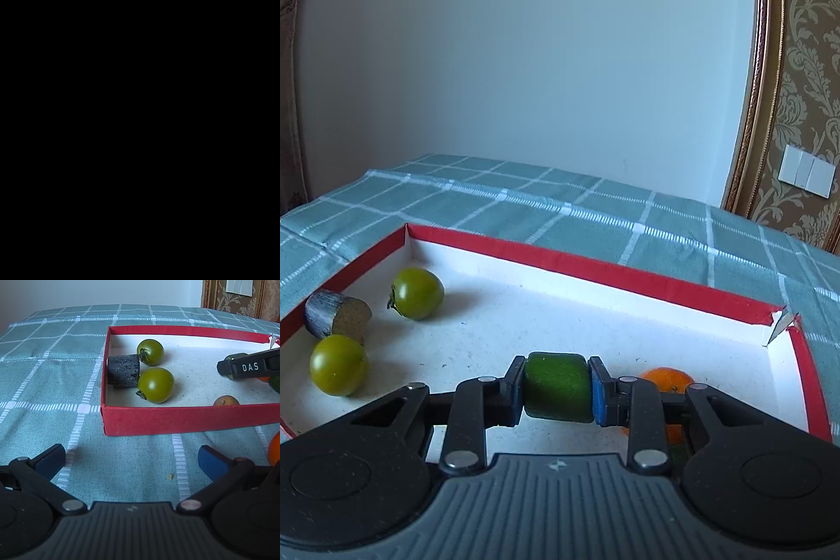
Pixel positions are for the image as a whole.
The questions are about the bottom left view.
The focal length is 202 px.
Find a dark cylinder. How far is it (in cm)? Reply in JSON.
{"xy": [124, 370], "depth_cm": 20.0}
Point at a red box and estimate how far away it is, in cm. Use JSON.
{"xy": [192, 420], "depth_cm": 15.9}
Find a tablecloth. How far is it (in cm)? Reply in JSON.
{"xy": [16, 389], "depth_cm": 22.6}
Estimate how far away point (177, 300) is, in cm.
81.9
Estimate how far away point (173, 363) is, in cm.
26.6
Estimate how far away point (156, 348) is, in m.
0.247
